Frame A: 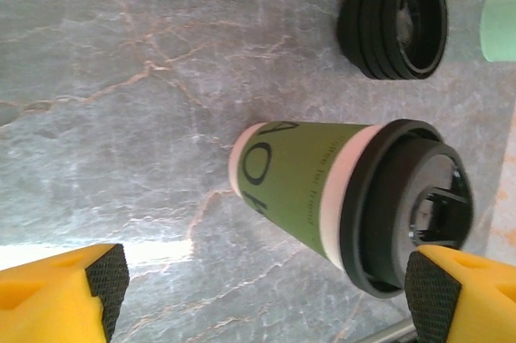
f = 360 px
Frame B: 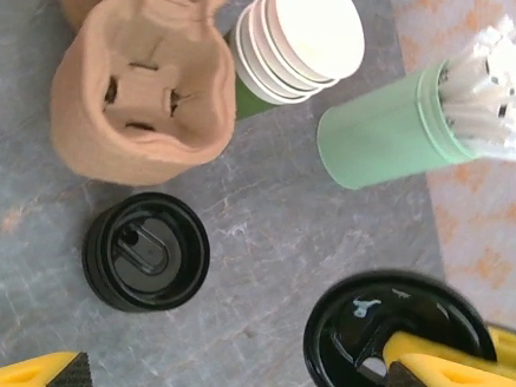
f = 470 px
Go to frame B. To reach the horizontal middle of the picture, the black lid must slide right.
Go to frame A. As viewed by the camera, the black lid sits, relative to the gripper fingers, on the right.
